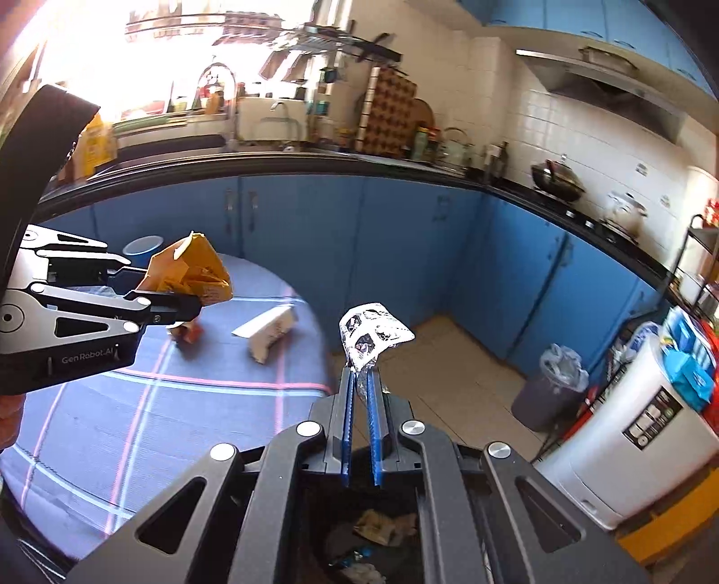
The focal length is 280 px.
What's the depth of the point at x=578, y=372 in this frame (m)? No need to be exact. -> 0.81
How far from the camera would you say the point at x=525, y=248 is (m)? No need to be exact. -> 1.05
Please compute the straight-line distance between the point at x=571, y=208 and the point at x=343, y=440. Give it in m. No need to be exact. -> 1.53
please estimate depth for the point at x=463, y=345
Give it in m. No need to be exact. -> 1.37
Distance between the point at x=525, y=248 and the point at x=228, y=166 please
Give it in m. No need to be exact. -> 1.16
